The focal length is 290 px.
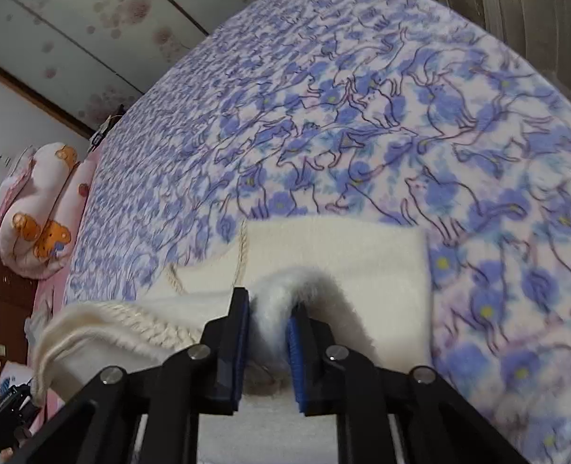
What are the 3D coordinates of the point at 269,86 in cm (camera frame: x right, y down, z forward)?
(-3.3, -32.8, 59.5)

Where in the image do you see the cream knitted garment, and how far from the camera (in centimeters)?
[341, 260], 33.9 centimeters

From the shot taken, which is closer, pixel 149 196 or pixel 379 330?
pixel 379 330

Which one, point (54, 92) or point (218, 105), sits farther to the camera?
point (54, 92)

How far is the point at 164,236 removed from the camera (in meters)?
0.59

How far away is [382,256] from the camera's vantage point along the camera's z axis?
0.31 m

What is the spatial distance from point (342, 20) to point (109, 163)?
45.19 inches

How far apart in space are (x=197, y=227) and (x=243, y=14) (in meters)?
1.04

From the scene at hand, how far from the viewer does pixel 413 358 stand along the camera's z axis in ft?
0.81

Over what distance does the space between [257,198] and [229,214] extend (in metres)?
0.06

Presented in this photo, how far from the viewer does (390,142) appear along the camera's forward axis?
1.163 feet

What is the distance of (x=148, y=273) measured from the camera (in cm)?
58.1

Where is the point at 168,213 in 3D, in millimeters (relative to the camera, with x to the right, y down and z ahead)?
(-264, -41, 618)

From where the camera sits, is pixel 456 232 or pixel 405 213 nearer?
pixel 456 232

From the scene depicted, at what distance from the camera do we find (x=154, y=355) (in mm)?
114

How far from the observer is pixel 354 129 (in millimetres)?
406

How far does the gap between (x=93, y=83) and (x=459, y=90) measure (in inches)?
94.28

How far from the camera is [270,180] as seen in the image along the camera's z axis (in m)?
0.46
